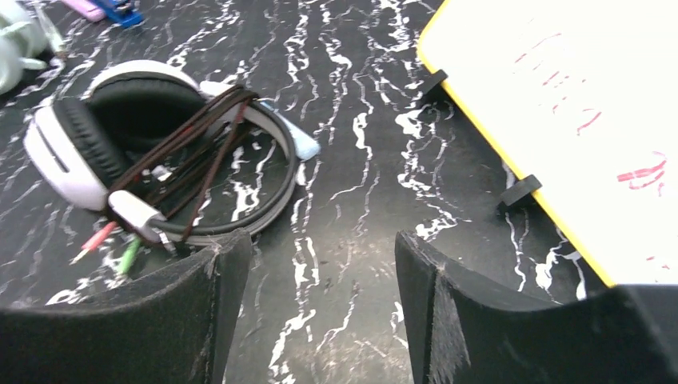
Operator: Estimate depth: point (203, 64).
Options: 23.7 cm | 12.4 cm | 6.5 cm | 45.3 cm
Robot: 45.3 cm
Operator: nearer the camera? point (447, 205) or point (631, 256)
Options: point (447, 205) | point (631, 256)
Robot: point (631, 256)
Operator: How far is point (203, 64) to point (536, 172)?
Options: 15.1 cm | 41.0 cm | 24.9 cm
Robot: 41.0 cm
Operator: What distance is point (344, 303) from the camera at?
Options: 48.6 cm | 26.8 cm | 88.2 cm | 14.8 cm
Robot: 26.8 cm
